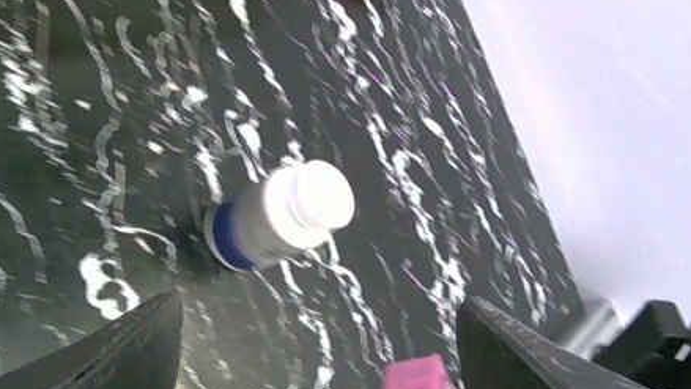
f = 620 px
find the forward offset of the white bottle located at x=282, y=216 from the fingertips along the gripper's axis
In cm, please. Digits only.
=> 14.5
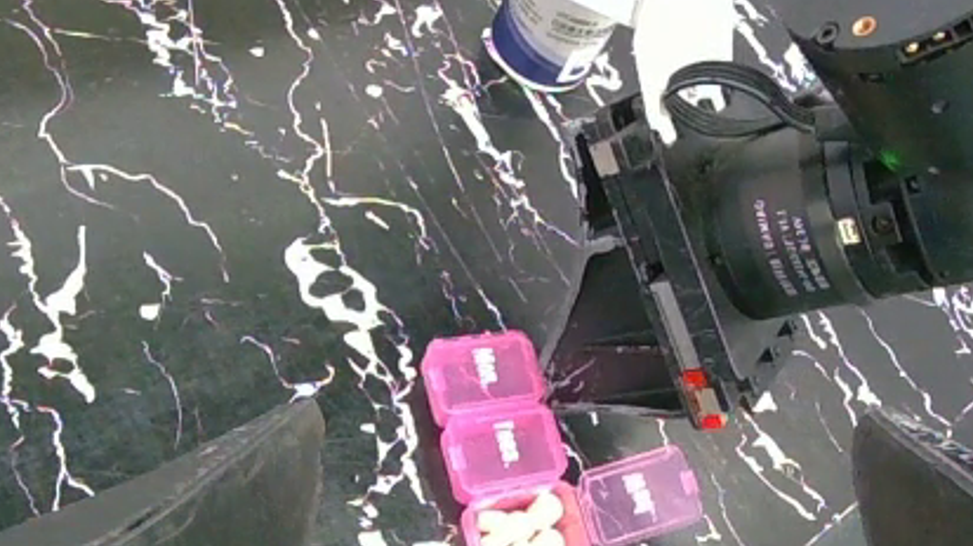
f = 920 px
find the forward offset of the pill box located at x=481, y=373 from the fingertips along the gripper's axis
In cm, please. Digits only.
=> 10.9
